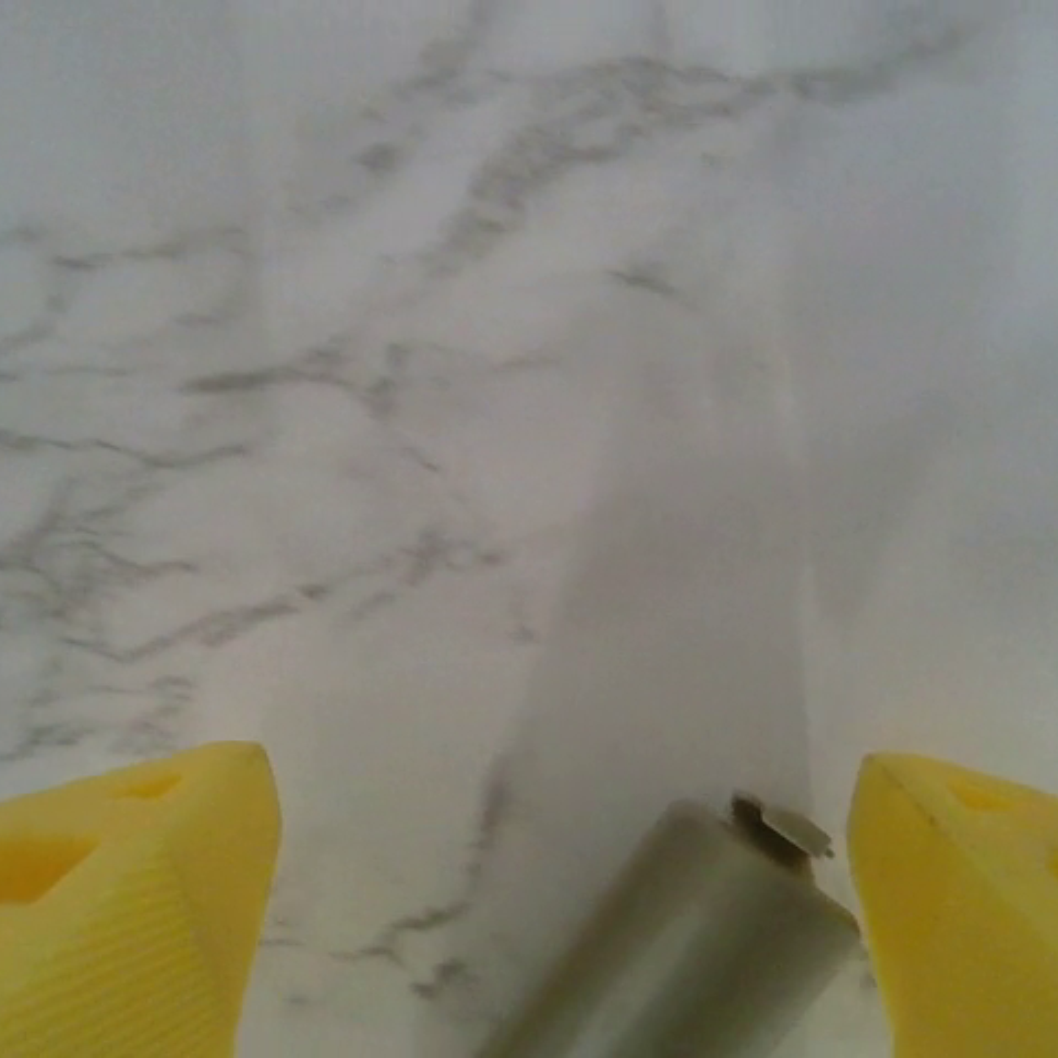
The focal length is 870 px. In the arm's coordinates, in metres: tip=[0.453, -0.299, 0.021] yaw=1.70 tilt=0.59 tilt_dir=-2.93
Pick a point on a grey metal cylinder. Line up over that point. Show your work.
Grey metal cylinder: at (682, 948)
Spot straight below the gripper: (568, 782)
Offset right in the picture ≈ 0.012 m
Offset up in the picture ≈ -0.014 m
Picture right, in the arm's axes = (cos(yaw), sin(yaw)) = (cos(1.70), sin(1.70)) = (-0.129, 0.992)
Picture up, in the arm's axes = (-sin(yaw), cos(yaw)) = (-0.992, -0.129)
Move = offset right × picture right + offset up × picture up = 0.012 × (-0.129, 0.992) + (-0.014) × (-0.992, -0.129) = (0.012, 0.014) m
Goal = tip + move = (0.453, -0.299) + (0.012, 0.014) = (0.465, -0.285) m
Distance to move = √(0.012² + 0.014²) = 0.018 m
Lined up before moving (within 0.02 m)? 0.018 < 0.02, so yes
